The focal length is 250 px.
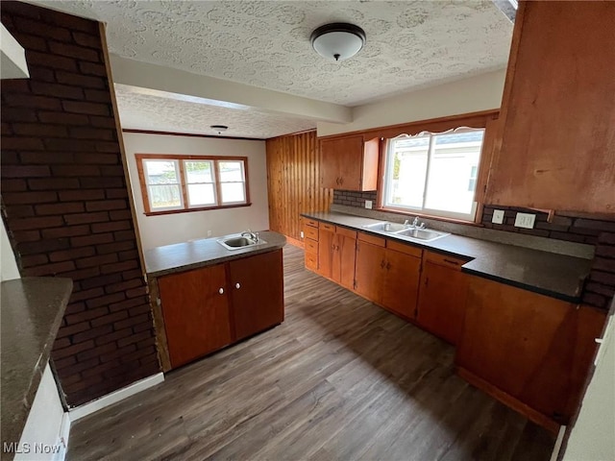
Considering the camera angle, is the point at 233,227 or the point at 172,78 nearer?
the point at 172,78

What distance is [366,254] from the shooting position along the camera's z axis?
294 cm

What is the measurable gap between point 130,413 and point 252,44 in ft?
8.46

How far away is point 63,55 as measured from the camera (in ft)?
4.28

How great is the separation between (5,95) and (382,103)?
305cm

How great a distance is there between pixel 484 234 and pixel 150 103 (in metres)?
3.76

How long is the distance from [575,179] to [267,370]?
216 cm

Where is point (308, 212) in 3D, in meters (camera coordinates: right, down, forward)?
(0.03, -0.31, 4.35)

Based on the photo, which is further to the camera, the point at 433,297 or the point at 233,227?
the point at 233,227

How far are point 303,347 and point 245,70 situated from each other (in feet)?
7.96

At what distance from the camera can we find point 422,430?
1.55 meters

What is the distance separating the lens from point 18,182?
50.9 inches

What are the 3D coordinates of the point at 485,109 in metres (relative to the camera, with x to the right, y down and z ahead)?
(1.55, -1.05, 2.14)

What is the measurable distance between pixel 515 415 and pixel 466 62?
2.54 meters

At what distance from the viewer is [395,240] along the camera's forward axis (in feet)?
8.40

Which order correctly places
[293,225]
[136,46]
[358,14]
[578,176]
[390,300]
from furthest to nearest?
[293,225]
[390,300]
[136,46]
[358,14]
[578,176]

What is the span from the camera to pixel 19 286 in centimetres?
104

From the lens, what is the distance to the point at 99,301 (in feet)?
5.21

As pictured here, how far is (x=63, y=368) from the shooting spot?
155 centimetres

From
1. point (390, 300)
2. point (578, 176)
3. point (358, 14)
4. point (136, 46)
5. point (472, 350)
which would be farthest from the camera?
point (390, 300)

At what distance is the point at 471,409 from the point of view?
1.68 meters

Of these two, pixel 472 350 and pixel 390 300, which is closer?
pixel 472 350

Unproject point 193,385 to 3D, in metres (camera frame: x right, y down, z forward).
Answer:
(-0.88, 1.20, 1.90)
